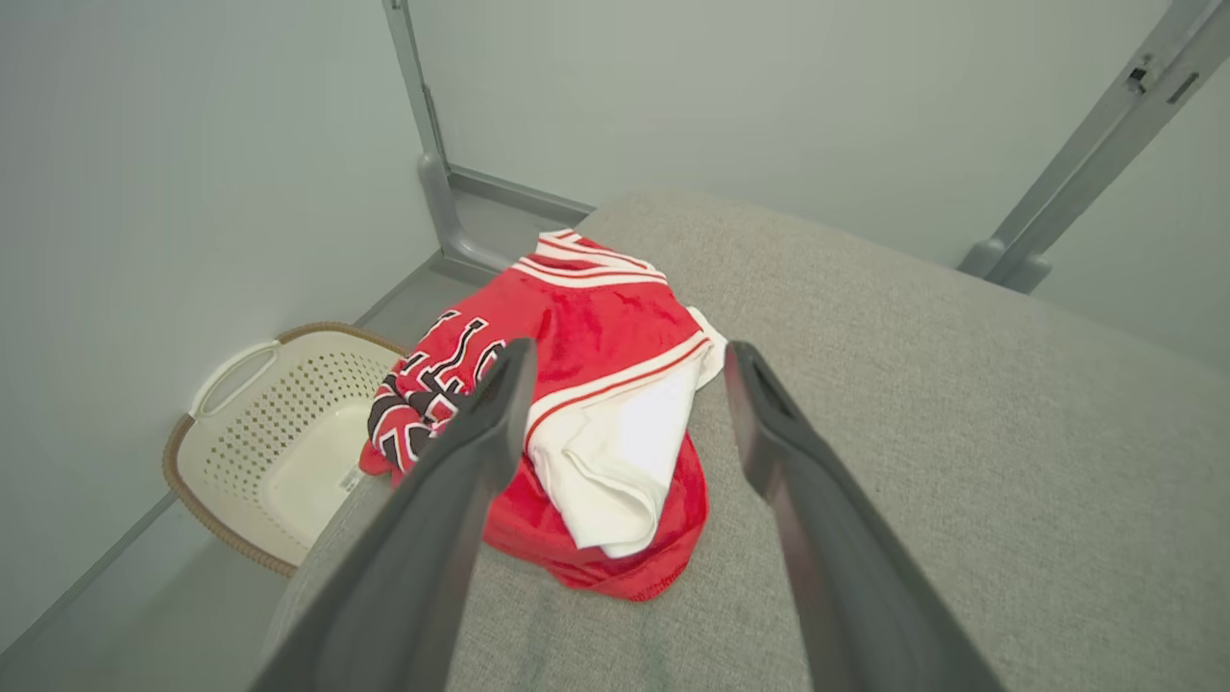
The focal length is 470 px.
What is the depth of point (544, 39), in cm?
71.1
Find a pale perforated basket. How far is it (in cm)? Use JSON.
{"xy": [307, 384], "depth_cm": 60.0}
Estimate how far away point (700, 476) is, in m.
0.264
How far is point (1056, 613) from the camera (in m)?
0.231
